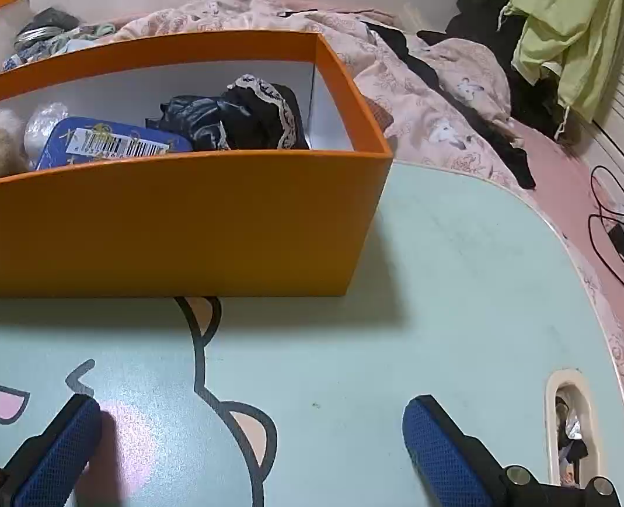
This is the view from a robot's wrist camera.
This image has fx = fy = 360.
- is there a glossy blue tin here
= yes
